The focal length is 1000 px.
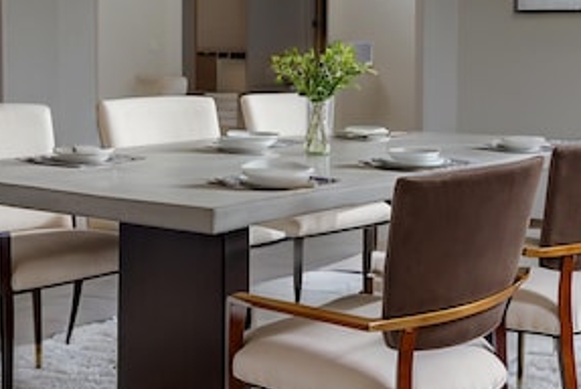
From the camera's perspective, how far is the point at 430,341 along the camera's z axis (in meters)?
1.95

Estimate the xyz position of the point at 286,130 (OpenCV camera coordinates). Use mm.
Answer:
(-16, -276, 4332)

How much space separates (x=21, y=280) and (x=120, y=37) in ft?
24.2

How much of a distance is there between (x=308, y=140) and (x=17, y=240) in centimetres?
93

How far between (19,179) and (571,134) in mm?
4176

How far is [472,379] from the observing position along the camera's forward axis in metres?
2.03

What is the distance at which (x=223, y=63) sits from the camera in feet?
48.5

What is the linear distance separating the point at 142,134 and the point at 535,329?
1.80 m

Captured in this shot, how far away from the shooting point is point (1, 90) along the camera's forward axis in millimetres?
5290

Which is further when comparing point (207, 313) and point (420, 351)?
point (207, 313)

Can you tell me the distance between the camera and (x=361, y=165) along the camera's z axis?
2.90 m

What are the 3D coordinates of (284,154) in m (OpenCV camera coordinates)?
(-0.02, -0.13, 3.17)

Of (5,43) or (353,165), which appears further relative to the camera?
(5,43)

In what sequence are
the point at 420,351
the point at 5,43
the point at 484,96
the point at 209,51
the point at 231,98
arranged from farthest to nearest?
the point at 209,51 > the point at 231,98 > the point at 484,96 > the point at 5,43 > the point at 420,351

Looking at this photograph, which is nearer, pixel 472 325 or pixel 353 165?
pixel 472 325

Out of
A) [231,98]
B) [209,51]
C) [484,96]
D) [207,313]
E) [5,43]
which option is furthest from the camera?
[209,51]

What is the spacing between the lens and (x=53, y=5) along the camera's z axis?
5.45 metres

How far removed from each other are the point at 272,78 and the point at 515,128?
8.45m

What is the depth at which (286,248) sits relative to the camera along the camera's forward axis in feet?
19.5

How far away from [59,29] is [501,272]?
4149 millimetres

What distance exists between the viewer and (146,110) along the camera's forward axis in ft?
12.5

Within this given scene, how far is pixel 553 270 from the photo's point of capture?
8.71 feet

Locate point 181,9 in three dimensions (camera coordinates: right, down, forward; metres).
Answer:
(-1.13, -1.93, 10.46)
